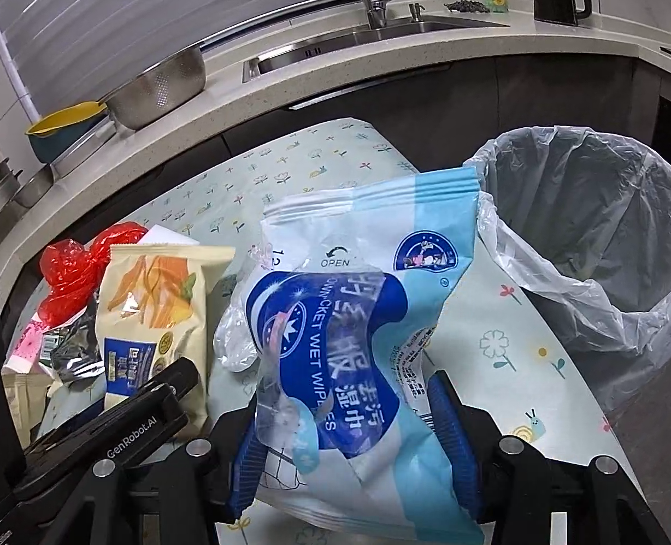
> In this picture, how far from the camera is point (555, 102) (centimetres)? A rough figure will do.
57 cm
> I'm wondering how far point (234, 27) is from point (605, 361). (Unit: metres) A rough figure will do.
1.16 m
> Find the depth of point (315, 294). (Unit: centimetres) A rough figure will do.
9 cm
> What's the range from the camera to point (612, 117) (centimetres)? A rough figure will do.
61 cm
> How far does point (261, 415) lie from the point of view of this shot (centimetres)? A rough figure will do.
9 cm
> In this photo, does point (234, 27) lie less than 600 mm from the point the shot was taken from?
no
